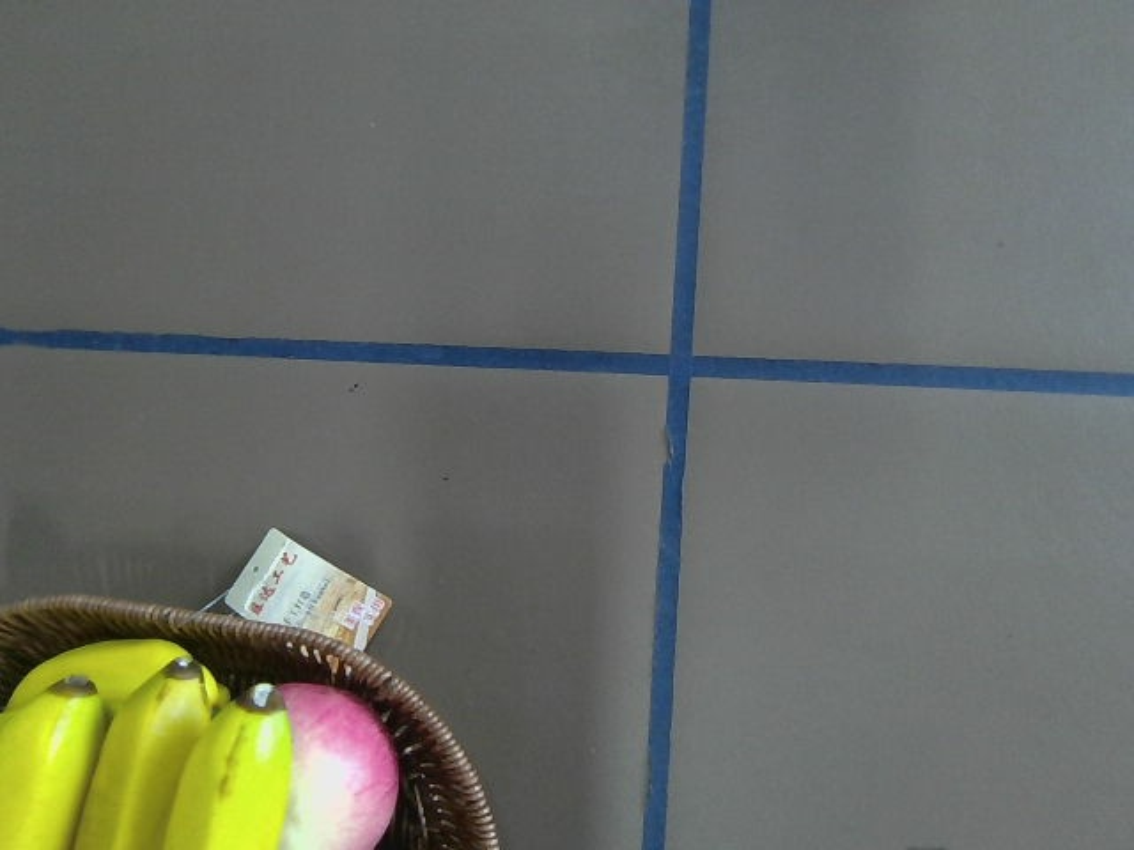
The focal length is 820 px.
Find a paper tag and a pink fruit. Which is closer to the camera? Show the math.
Paper tag: at (312, 594), depth ≈ 39.5 cm
Pink fruit: at (346, 772), depth ≈ 32.9 cm
Depths: 32.9 < 39.5
Closer: pink fruit
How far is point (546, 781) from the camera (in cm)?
38.5
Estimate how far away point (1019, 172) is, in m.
0.37
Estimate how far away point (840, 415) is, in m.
0.38
